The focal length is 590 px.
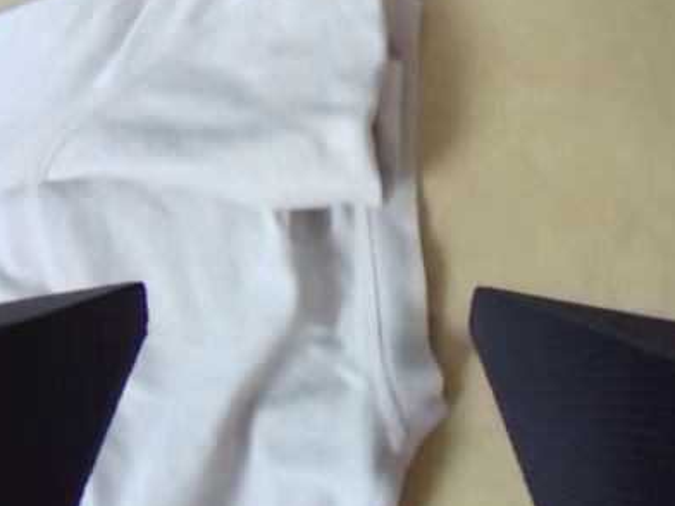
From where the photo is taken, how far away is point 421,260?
0.23 m

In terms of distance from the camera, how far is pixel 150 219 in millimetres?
261

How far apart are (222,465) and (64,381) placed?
0.562 ft

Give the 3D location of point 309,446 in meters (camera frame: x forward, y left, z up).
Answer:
(0.230, 0.011, -0.079)

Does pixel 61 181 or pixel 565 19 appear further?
pixel 61 181

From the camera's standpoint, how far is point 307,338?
24.0 cm

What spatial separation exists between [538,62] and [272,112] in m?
0.12

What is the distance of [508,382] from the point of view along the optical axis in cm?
10.3

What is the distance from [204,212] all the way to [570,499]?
0.20 metres

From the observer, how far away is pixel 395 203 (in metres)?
0.24

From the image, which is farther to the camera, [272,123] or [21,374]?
[272,123]

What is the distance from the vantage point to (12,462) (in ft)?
0.23

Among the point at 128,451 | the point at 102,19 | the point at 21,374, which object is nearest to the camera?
the point at 21,374

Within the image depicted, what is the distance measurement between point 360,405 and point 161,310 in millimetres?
96

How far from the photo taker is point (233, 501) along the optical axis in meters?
0.23

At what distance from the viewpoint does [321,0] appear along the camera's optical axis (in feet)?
0.75

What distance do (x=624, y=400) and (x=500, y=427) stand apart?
160 millimetres

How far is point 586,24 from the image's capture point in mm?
229

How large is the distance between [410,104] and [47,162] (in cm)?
18.5

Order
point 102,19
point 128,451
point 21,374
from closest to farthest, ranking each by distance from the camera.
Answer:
point 21,374 → point 128,451 → point 102,19

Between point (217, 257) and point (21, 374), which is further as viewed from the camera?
point (217, 257)

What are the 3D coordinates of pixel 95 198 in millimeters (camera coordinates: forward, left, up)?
(269, 117, 24)

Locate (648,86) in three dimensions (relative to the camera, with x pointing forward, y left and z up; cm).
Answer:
(22.1, -13.4, 6.6)
